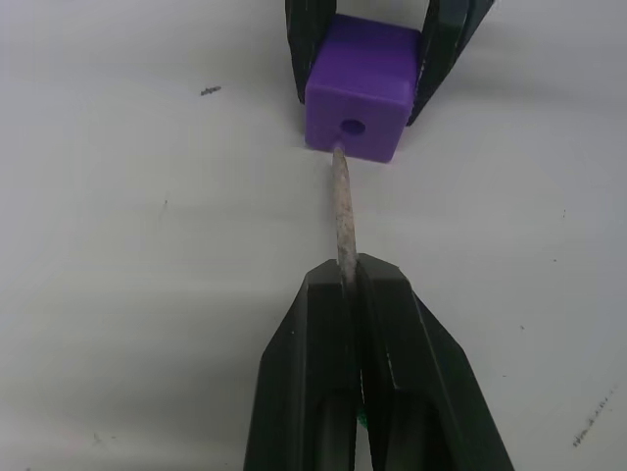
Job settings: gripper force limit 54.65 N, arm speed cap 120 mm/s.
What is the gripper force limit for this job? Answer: The gripper force limit is 54.65 N.
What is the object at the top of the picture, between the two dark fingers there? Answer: A purple block with a hole
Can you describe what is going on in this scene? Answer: Dark gripper jaws at the bottom hold a thin, pale stick whose tip points at a purple block with a small round hole. Another pair of dark fingers holds the block from above. Behind them is a pale surface with a few dark marks and scuffs.
What's the distance from my viewpoint to the purple block near 360,87, in m? Answer: 0.103 metres
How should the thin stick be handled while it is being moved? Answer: Grip it gently and keep it straight
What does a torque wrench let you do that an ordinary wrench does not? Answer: It lets you tighten a fastener to a chosen torque.
